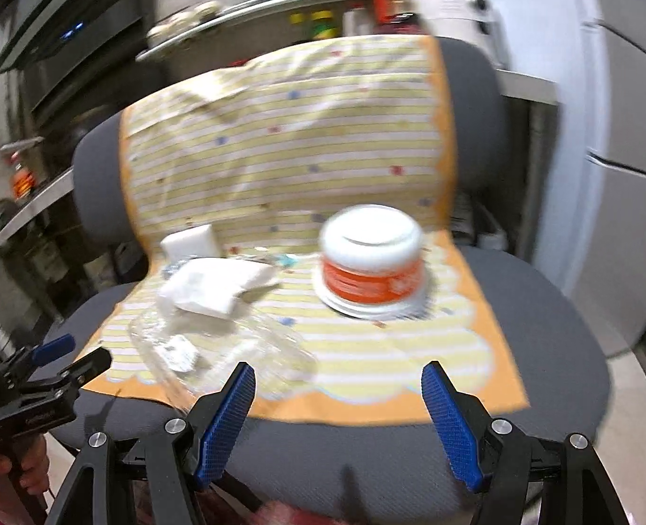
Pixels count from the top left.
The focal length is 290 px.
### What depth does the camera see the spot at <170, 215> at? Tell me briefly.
The distance between the lens and the spot at <170, 215> is 492 mm.

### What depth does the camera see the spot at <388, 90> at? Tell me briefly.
The distance between the lens and the spot at <388, 90> is 372 mm.

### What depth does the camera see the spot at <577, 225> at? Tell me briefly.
The distance between the lens and the spot at <577, 225> is 419 mm.

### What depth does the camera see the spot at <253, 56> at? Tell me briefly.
The distance between the lens and the spot at <253, 56> is 738 mm.

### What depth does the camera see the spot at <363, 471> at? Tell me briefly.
The distance between the lens and the spot at <363, 471> is 171 mm.

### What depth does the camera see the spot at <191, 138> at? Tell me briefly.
The distance between the lens and the spot at <191, 138> is 433 mm.

